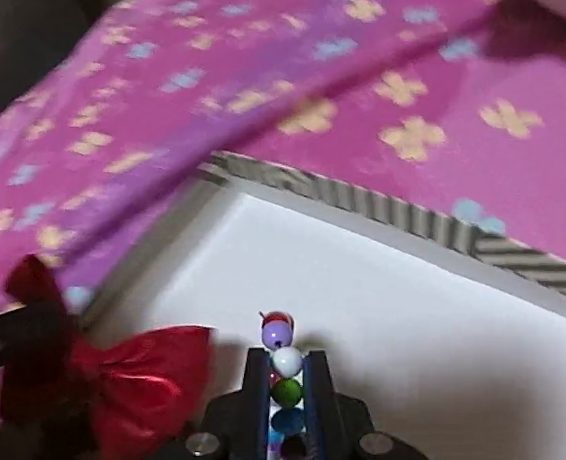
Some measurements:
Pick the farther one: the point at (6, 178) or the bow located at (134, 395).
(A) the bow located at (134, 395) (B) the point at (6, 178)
B
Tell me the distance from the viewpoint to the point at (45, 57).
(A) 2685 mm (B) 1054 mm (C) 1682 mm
B
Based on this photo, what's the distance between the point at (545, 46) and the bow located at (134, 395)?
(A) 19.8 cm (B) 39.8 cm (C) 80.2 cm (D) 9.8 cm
B
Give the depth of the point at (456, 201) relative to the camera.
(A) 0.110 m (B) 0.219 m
B
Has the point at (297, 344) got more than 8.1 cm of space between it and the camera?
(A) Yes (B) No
A
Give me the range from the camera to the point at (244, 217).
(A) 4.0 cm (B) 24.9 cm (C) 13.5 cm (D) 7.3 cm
B
